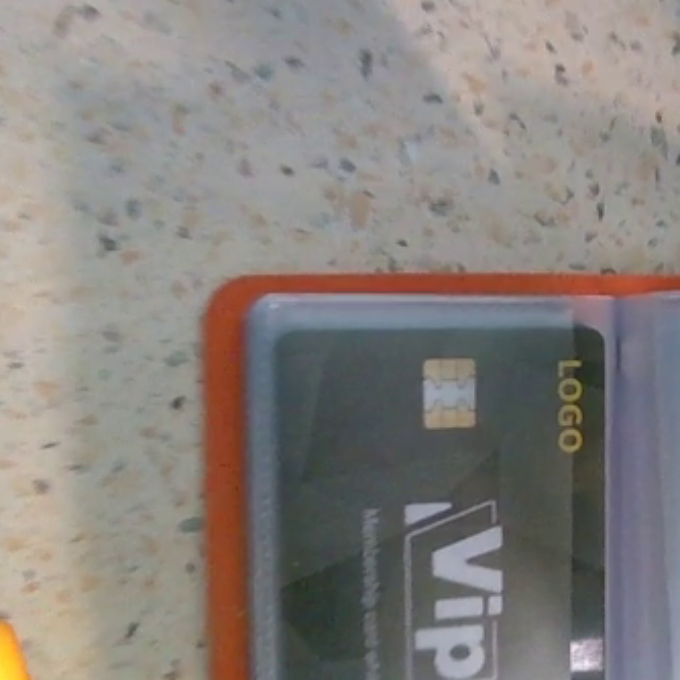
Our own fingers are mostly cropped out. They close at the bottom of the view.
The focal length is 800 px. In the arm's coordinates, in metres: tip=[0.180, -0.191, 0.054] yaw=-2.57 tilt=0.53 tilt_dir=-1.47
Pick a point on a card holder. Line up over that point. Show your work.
Card holder: pixel (229, 503)
Going straight down, the gripper lands at: (362, 597)
Offset right in the picture ≈ -0.020 m
Offset up in the picture ≈ 0.014 m
Picture right, in the arm's axes = (cos(yaw), sin(yaw)) = (cos(-2.57), sin(-2.57)) = (-0.841, -0.541)
Picture up, in the arm's axes = (-sin(yaw), cos(yaw)) = (0.541, -0.841)
Move = offset right · picture right + offset up · picture up = -0.020 · (-0.841, -0.541) + 0.014 · (0.541, -0.841) = (0.024, -0.001) m
New position = tip + move = (0.180, -0.191) + (0.024, -0.001) = (0.204, -0.192) m
Length of the move = √(0.024² + (-0.001)²) = 0.024 m
Already lined up (within 0.02 m)? 0.024 ≥ 0.02, so no
